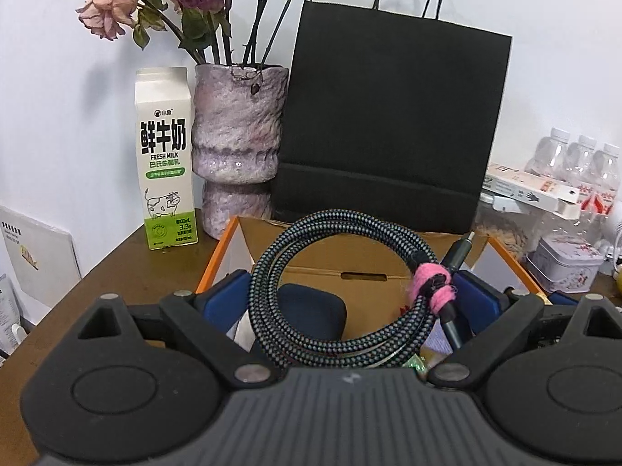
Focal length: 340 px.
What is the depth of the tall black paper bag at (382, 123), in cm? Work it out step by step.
Physical size ≈ 24.9 cm
Edge pixels: (284, 107), (492, 142)
Size in the image = √((492 - 284)² + (142 - 107)²) = 211 px
Depth = focal length · physical size / size in the image = 340 · 24.9 / 211 = 40.1 cm
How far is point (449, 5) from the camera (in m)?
0.43
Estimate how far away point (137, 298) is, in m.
0.31
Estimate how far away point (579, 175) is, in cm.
47.7
